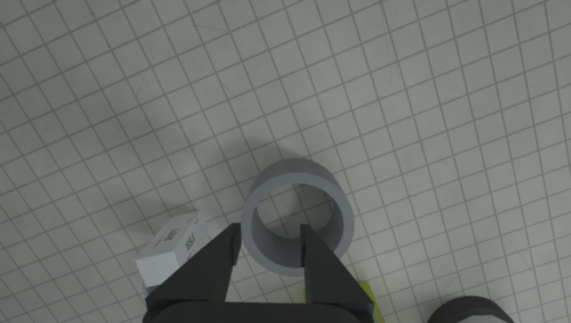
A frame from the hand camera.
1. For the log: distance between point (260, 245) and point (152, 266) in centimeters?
8.4
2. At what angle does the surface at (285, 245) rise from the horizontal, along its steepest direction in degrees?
90
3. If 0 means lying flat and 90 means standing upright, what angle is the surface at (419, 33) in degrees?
0
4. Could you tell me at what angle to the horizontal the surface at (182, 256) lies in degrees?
90
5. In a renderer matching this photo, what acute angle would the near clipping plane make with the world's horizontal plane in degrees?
14
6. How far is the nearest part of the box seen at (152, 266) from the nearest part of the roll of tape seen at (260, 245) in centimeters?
4.4
